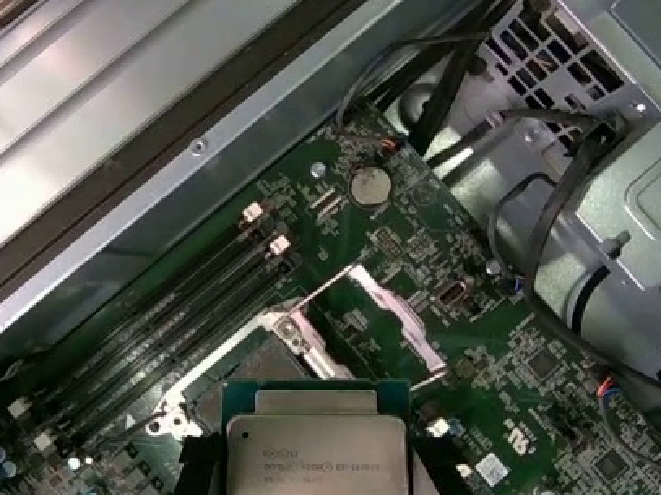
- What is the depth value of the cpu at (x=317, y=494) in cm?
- ~15.0 cm
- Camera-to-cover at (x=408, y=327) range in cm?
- ~31.8 cm
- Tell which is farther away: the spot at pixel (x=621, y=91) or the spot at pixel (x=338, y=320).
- the spot at pixel (x=338, y=320)
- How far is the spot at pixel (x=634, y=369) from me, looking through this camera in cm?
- ~34.8 cm
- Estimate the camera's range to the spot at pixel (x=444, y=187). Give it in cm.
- ~33.2 cm
